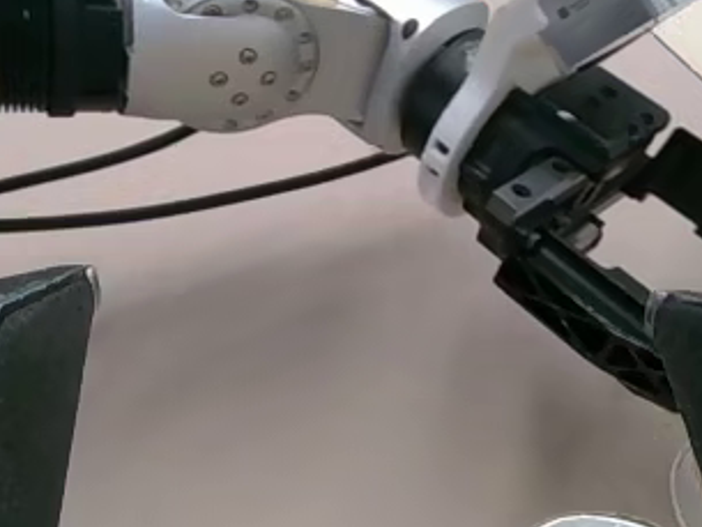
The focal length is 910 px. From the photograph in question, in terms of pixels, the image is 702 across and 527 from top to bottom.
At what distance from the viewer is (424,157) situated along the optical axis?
0.964 feet

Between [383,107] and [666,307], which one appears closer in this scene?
[666,307]

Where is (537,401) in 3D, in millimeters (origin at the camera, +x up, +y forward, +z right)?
(-49, 327, 66)

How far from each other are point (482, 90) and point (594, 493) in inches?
5.27

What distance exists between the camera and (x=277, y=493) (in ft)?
0.972

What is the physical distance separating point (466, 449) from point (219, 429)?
0.084 meters

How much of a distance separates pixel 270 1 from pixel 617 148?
0.112 meters

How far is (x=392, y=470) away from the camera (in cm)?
30.4

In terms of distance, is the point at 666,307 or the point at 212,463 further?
the point at 212,463

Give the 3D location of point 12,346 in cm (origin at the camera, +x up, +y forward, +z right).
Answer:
(-0.7, 7.4, -2.8)

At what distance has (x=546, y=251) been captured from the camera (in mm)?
270

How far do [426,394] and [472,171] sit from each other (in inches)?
3.46

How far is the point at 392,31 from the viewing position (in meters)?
0.295

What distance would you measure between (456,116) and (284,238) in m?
0.125

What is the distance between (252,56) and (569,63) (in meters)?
0.096

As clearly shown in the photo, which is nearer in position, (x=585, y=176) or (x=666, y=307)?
(x=666, y=307)

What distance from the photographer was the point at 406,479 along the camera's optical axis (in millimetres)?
301

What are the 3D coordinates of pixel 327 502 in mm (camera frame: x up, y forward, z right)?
(-77, 294, -8)

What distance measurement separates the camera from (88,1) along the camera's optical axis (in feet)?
0.859

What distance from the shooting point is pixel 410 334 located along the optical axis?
349 millimetres

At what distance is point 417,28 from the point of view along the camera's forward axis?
295 millimetres
